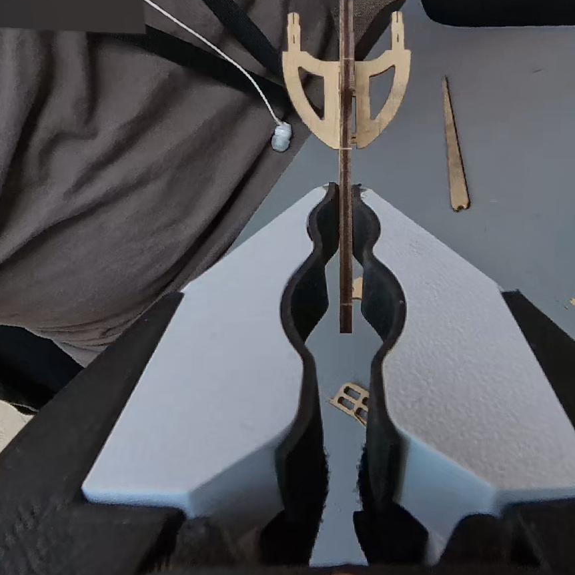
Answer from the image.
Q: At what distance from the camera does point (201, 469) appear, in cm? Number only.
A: 7.1
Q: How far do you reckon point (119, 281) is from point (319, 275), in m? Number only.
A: 0.276
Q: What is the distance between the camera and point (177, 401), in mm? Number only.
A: 80
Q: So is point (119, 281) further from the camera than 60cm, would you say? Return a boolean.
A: false
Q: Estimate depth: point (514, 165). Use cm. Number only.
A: 24.5
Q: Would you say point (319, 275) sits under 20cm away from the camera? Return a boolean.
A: true
